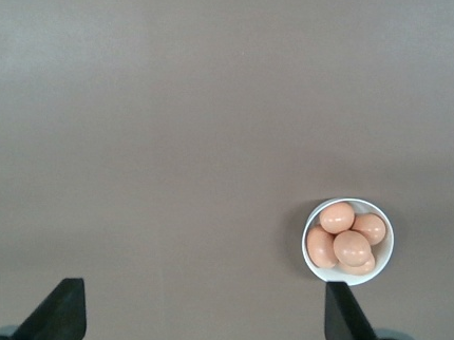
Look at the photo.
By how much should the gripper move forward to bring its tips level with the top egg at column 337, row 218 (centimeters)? 34.5 cm
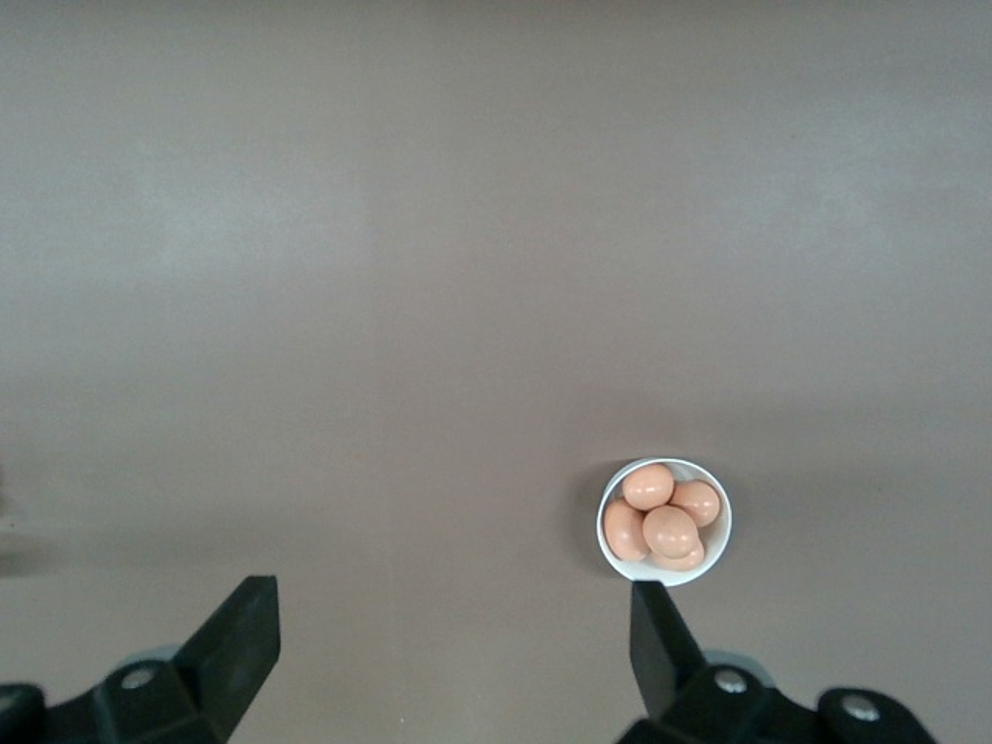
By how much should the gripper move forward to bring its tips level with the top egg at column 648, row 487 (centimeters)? 34.5 cm
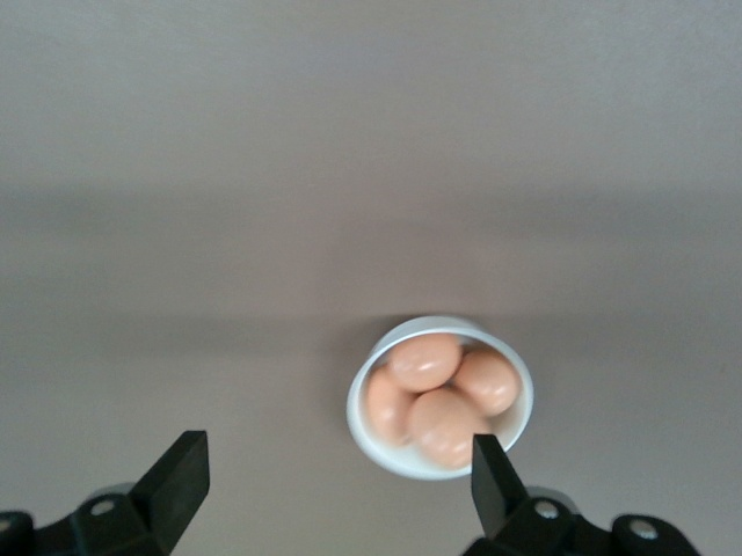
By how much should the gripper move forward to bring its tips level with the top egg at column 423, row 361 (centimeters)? 11.7 cm
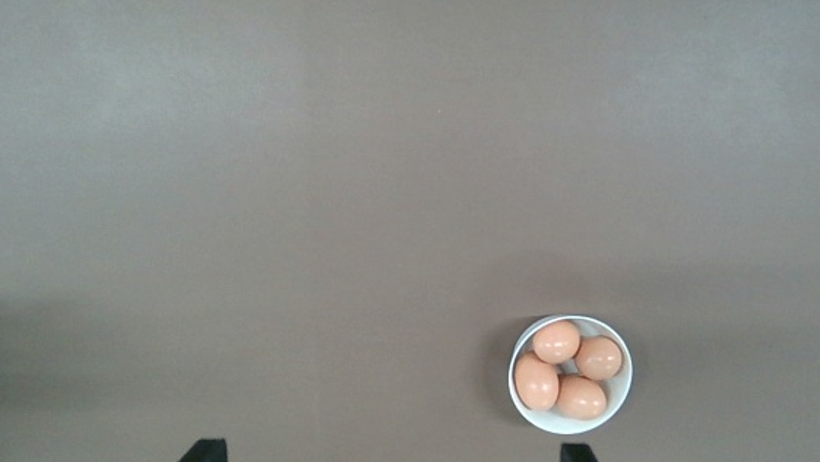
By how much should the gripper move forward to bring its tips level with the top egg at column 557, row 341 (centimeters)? 35.4 cm
